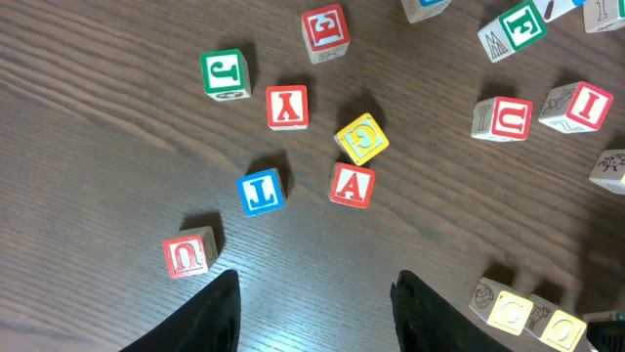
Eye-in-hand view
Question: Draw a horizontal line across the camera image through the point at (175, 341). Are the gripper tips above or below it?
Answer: Above

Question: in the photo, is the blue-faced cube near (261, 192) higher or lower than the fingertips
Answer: Higher

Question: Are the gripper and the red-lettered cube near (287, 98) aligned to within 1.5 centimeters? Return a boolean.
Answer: False

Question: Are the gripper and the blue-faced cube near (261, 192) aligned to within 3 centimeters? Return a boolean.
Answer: False

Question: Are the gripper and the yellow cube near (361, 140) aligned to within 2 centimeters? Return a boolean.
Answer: False

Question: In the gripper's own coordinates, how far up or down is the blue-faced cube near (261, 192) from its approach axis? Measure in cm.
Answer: 4.4 centimeters down

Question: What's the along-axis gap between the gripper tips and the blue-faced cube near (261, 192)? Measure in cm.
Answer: Approx. 13.9 centimeters

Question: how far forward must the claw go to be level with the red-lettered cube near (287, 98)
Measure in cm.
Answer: Approx. 16.7 centimeters

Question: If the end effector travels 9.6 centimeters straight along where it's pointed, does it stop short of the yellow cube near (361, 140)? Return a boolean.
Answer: True

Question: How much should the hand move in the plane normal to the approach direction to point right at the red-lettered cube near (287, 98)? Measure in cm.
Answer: 2.0 centimeters to the left, 2.0 centimeters up

